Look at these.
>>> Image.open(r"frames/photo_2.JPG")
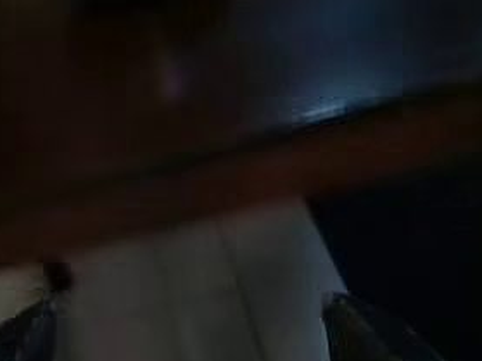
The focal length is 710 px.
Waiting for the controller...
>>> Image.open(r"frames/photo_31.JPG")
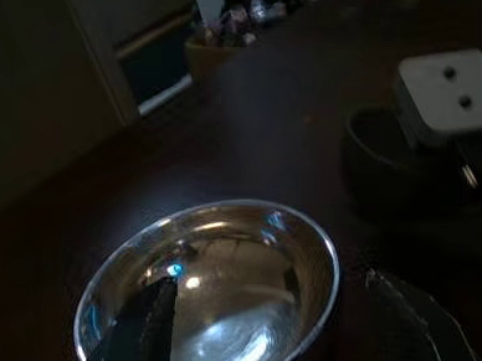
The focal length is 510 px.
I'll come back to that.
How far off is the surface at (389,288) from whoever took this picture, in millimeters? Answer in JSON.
{"value_mm": 99}
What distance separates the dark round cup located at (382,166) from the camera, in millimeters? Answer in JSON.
{"value_mm": 311}
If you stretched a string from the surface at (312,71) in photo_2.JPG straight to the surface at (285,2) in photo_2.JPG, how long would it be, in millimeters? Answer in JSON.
{"value_mm": 86}
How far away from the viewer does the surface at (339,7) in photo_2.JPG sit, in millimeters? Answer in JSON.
{"value_mm": 457}
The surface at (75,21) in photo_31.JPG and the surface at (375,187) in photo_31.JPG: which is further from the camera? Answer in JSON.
{"value": "surface at (75,21) in photo_31.JPG"}
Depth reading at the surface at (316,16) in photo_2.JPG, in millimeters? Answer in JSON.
{"value_mm": 453}
